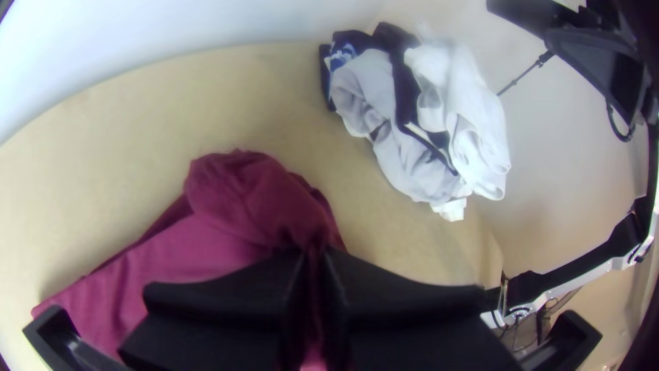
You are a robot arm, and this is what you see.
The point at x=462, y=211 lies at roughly 14 inches from the camera.
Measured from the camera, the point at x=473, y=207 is 20 inches away.
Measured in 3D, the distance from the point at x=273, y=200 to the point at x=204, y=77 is 10 inches.
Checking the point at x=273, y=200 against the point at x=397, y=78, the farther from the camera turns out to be the point at x=397, y=78.
